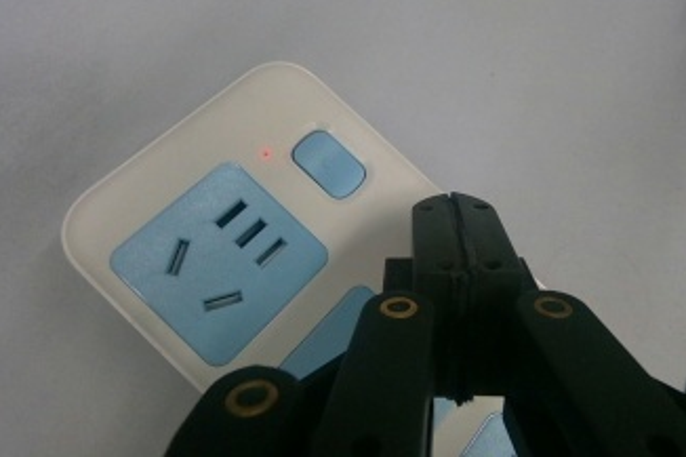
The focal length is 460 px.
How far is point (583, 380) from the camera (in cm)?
5.4
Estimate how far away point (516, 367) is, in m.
0.07
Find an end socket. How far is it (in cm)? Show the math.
Location: (219, 257)
Endpoints: (162, 316), (275, 200)
Size in pixels = √((275 - 162)² + (316 - 200)²) = 162 px
Actual size ≈ 3.5 cm
Distance = focal length · actual size / size in pixels = 460 · 3.5 / 162 = 9.9 cm
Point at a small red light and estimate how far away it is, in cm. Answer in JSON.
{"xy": [264, 152], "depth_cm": 11.3}
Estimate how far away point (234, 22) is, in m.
0.15
